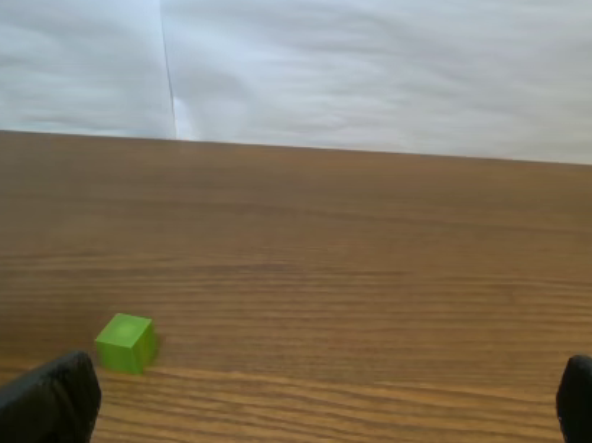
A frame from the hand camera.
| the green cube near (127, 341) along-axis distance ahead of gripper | 5.3 in |
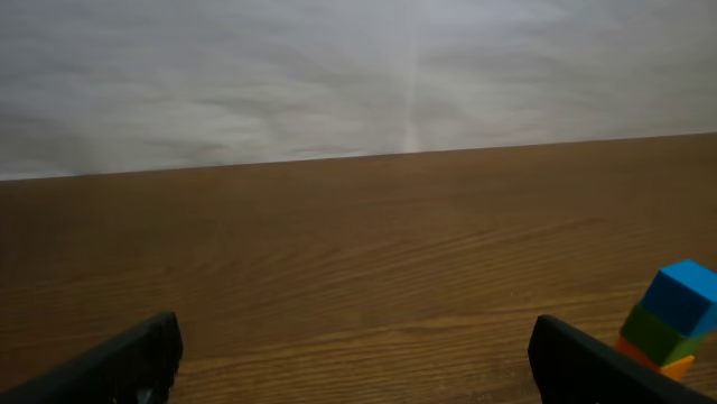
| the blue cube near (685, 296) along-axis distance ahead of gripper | 3.6 in |
